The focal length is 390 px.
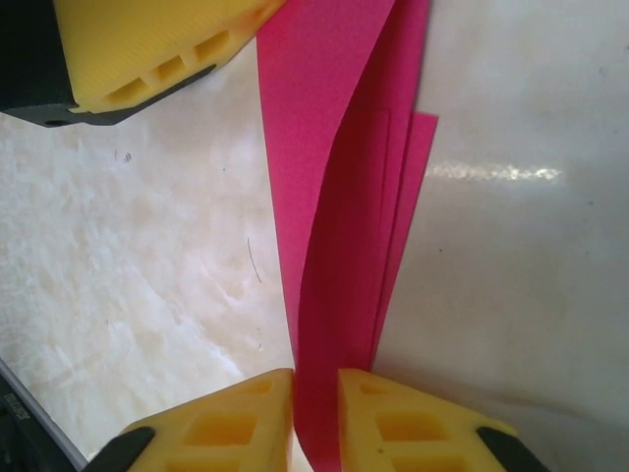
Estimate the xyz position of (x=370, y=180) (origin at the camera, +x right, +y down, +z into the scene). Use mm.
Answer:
(12, -13, 81)

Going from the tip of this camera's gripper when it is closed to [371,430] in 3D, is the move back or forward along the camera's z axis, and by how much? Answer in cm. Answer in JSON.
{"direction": "back", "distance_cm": 3.1}

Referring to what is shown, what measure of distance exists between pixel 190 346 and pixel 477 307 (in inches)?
3.95

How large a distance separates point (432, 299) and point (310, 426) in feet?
0.145

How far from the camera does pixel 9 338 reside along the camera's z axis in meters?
0.284

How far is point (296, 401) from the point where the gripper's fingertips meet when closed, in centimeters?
0.6

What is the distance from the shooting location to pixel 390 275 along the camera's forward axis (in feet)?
0.273

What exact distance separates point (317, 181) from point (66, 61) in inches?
2.26

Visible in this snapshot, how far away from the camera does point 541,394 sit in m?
0.069

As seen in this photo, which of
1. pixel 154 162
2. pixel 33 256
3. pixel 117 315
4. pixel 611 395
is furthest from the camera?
pixel 33 256

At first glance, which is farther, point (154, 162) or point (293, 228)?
point (154, 162)

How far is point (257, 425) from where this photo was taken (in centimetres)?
6.5

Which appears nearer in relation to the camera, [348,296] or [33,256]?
[348,296]

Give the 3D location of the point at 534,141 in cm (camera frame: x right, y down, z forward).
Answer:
(3.7, -1.7, 6.5)

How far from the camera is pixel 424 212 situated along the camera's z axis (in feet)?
0.257

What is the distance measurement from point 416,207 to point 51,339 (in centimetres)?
23.8

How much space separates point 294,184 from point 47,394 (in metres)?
0.250

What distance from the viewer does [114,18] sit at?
0.078 meters

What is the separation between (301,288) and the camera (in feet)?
0.307

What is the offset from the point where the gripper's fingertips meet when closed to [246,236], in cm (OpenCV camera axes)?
(-2.0, -3.6, 1.8)

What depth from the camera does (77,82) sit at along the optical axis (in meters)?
0.079

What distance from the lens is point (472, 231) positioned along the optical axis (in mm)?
73

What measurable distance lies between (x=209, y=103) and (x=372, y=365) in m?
0.087

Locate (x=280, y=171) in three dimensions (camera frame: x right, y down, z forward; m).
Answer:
(-0.008, -0.017, 0.096)

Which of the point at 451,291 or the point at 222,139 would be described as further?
the point at 222,139

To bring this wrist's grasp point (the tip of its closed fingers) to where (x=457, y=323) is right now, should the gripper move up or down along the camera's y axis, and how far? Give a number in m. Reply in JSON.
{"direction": "up", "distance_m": 0.019}

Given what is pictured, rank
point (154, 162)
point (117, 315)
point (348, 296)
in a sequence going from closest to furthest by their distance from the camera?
1. point (348, 296)
2. point (154, 162)
3. point (117, 315)
